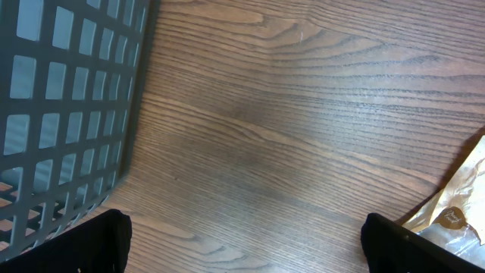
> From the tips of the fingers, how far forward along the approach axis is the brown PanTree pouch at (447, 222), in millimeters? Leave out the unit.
108
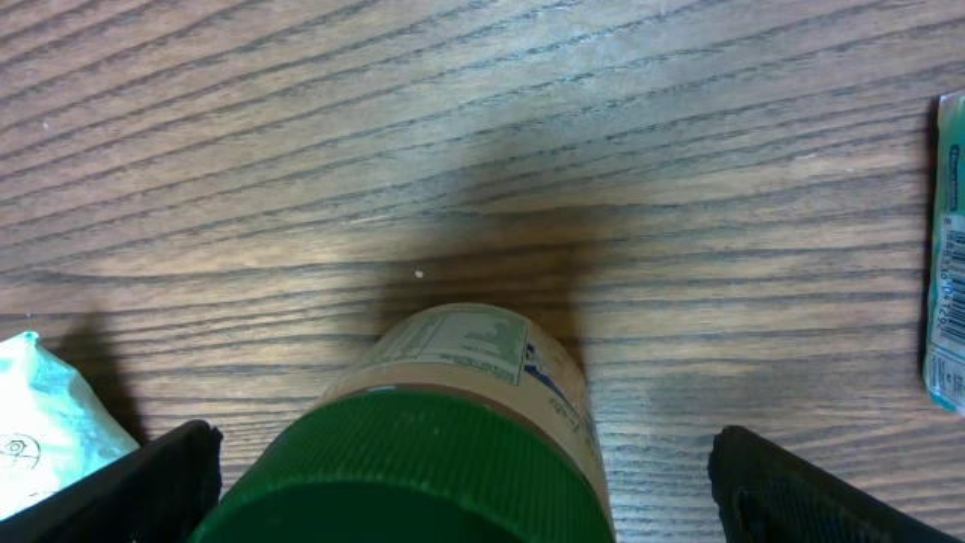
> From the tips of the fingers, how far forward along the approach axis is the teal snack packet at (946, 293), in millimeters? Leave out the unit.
30
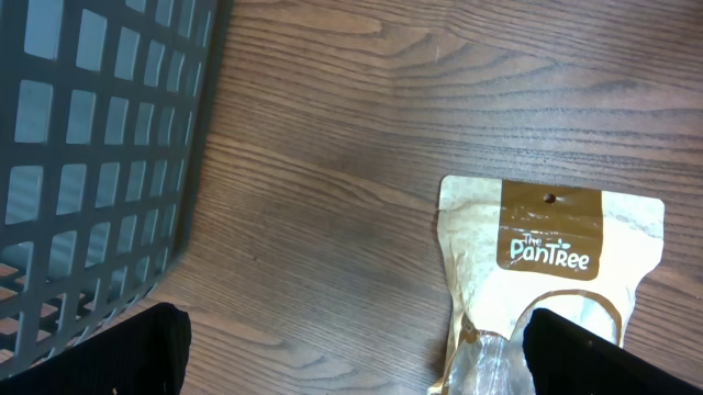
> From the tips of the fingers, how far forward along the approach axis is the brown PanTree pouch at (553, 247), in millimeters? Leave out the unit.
137
